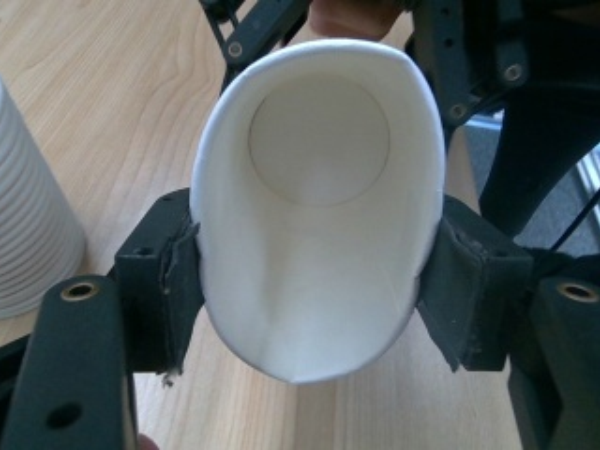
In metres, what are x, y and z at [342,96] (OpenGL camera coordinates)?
(0.011, 0.032, -0.103)

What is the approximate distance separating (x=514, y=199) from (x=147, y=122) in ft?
1.24

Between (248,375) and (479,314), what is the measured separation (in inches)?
5.39

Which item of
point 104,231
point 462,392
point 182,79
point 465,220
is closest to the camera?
point 465,220

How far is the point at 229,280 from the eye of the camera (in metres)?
0.10

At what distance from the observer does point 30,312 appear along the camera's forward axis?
194mm

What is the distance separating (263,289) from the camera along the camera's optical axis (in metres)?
0.11

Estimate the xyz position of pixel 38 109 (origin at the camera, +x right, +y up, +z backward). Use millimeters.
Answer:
(-181, 80, -270)

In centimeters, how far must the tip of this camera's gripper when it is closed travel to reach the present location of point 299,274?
0.8

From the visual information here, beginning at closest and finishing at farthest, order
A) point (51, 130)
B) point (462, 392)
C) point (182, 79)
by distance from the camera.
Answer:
point (462, 392)
point (51, 130)
point (182, 79)

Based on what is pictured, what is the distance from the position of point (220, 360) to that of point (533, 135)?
1.143 ft

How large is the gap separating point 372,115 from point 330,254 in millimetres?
40

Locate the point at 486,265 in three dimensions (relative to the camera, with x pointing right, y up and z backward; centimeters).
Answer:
(3.5, -0.8, -7.8)

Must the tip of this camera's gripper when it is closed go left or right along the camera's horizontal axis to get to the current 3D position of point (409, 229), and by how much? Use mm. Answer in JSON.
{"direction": "right", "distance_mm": 23}

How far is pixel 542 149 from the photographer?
1.283 feet

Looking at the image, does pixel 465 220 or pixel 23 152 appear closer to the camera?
pixel 465 220

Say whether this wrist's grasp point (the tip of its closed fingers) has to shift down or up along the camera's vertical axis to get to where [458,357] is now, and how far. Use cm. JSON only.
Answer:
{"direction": "down", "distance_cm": 2.0}

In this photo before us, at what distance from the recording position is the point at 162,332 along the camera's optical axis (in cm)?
7.9

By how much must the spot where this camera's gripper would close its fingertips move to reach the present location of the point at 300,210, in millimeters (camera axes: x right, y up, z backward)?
(-4, 12, -13)

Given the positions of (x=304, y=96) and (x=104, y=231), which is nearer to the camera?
(x=304, y=96)

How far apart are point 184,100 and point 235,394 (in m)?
0.21

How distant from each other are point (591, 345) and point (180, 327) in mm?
72

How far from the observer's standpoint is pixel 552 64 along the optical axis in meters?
0.32

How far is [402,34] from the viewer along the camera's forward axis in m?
0.38

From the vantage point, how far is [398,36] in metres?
0.37

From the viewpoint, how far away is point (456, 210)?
0.10 metres

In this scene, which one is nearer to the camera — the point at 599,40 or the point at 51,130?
the point at 51,130
